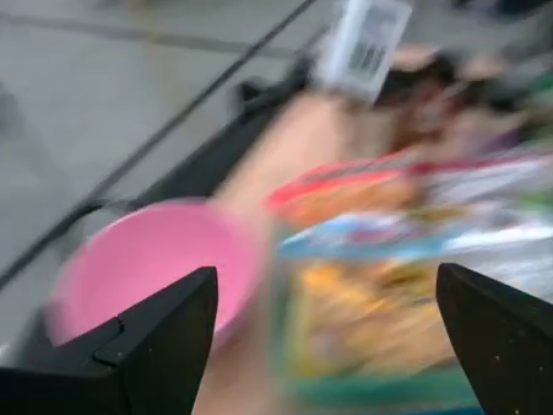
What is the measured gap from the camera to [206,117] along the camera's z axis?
2.198 meters

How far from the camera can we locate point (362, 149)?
1.340 ft

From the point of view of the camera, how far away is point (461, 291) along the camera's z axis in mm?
91

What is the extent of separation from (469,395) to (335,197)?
167 millimetres

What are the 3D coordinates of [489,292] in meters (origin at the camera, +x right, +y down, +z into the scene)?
(0.045, 0.018, 0.083)

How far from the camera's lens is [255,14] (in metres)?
3.214

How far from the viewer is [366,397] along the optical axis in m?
0.239

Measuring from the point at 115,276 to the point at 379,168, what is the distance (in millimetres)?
243

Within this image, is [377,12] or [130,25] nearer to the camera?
[377,12]

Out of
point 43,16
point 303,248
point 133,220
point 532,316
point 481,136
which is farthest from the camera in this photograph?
point 43,16

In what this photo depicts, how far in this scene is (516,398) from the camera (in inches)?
2.88

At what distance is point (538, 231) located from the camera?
11.65 inches

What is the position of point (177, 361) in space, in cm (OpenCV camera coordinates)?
(-2.0, 3.0, 7.9)

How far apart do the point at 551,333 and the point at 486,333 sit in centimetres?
1.8

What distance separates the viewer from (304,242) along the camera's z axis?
276 mm

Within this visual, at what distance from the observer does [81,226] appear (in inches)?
58.47

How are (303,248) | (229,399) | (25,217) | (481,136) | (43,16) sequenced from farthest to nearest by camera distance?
(43,16) > (25,217) > (481,136) > (229,399) > (303,248)

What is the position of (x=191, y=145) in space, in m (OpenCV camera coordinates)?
(-0.427, -0.313, 2.023)

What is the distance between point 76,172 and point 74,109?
0.650 meters

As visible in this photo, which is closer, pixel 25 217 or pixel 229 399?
pixel 229 399

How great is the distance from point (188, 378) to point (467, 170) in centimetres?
29.3

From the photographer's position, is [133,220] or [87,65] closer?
[133,220]

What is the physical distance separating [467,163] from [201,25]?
3241 millimetres
